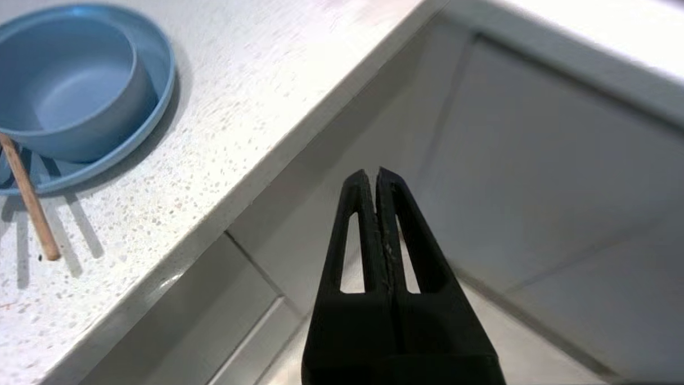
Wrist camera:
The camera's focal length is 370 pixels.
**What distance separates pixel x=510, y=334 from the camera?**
100.5 cm.

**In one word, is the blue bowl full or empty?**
Empty

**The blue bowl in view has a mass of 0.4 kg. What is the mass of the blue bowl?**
0.4 kg

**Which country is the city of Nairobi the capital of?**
Nairobi is the capital of Kenya.

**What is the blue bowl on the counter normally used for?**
It is used for holding or serving food.

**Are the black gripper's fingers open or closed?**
They are closed.

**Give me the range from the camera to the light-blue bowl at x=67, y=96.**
32.4 cm.

